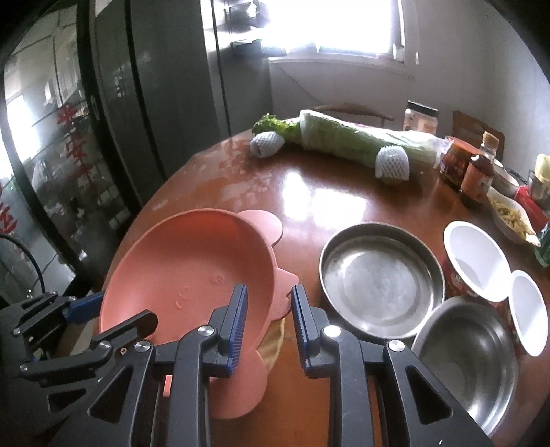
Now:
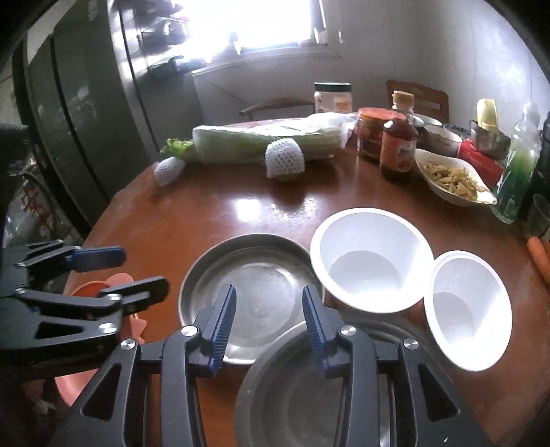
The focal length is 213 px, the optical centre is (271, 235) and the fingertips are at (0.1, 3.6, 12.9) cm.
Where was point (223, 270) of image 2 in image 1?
[352, 251]
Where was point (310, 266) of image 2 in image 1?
[430, 263]
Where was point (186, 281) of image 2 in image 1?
[325, 249]
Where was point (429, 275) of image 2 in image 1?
[509, 284]
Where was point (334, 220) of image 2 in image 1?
[453, 227]
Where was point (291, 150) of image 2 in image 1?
[403, 158]
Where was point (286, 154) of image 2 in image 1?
[399, 160]
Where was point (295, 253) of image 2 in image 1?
[415, 250]
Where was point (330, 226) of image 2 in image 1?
[451, 232]
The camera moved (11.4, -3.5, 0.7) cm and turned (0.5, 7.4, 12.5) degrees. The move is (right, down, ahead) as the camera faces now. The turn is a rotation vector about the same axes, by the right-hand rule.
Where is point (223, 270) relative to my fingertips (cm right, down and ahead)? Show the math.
Same point in image 1: (352, 251)
Lens distortion: small
With the camera's turn undone = (352, 251) rotated by (-0.5, -7.4, -12.5) degrees = (324, 238)
Disparity in x = 324 − 223 = 101 px
Pixels from centre = 324 − 271 = 53 px
Depth = (focal length × move right − pixels from centre × move ahead) ÷ disparity = (213 × 11.4 − 53 × 0.7) ÷ 101 = (2428.2 − 37.1) ÷ 101 = 2391.1 ÷ 101 = 23.7 cm
Right of the camera = (x − centre x) × depth ÷ focal length = (223 − 271) × 23.7 ÷ 213 = -5.3 cm
Down from the camera = (y − centre y) × depth ÷ focal length = (270 − 235) × 23.7 ÷ 213 = 3.9 cm
Offset = (right, down, depth) − fingertips = (-5.3, 3.9, 23.7) − (0.1, 3.6, 12.9) = (-5.4, 0.3, 10.8) cm
Would the fingertips close on that exact spot? no
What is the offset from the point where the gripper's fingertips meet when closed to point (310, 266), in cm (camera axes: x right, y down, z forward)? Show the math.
Same point in image 1: (430, 263)
Lens distortion: too large to triangulate
Depth by eye ≈ 20.2 cm
Right of the camera = (x − centre x) × depth ÷ focal length = (310 − 271) × 20.2 ÷ 213 = 3.7 cm
Down from the camera = (y − centre y) × depth ÷ focal length = (266 − 235) × 20.2 ÷ 213 = 2.9 cm
Offset = (right, down, depth) − fingertips = (3.7, 2.9, 20.2) − (0.1, 3.6, 12.9) = (3.6, -0.7, 7.3) cm
Would the fingertips close on that exact spot? no
